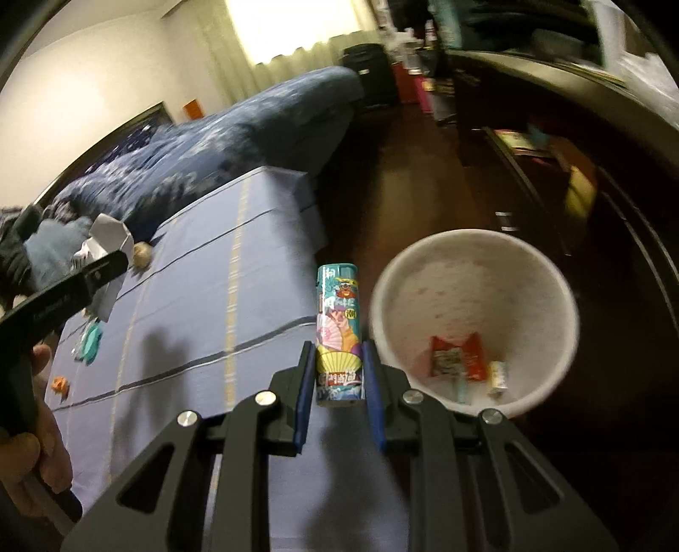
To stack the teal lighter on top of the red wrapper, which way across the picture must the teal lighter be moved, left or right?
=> right
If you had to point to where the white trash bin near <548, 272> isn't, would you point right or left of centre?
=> left
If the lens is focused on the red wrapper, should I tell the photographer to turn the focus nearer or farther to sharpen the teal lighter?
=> nearer
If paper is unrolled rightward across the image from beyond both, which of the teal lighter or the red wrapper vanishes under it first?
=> the teal lighter
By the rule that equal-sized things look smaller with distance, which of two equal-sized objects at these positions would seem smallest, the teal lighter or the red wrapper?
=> the red wrapper
